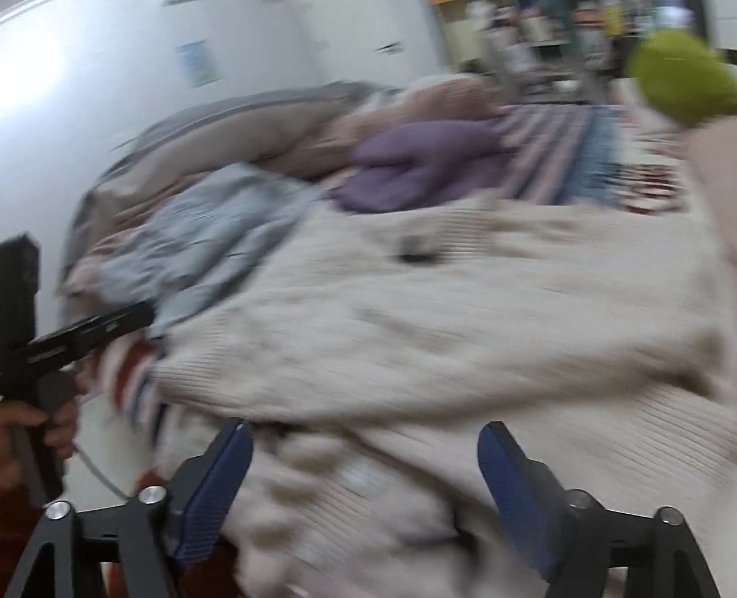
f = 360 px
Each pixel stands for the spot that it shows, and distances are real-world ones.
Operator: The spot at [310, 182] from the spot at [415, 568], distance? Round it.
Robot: They're about 85 centimetres apart.
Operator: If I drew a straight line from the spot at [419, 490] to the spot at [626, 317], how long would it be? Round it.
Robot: 15 centimetres or so.
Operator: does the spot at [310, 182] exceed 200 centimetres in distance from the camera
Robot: Nope.
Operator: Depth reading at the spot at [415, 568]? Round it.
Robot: The spot at [415, 568] sits about 15 centimetres away.
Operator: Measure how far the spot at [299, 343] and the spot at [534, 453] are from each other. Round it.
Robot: Approximately 18 centimetres.
